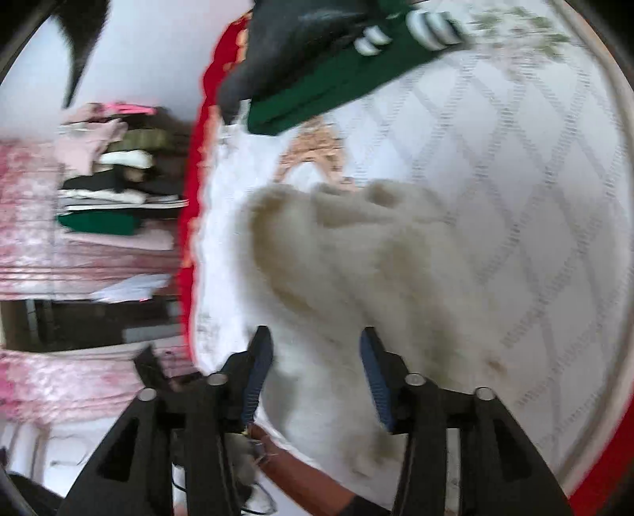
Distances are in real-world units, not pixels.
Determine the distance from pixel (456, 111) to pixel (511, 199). 0.112m
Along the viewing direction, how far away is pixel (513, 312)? 0.168m
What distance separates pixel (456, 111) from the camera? 0.188m
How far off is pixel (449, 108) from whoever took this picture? 0.194m
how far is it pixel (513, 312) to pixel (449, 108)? 0.219m
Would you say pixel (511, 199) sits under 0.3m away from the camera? yes
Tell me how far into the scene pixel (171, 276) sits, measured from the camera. 1.763m
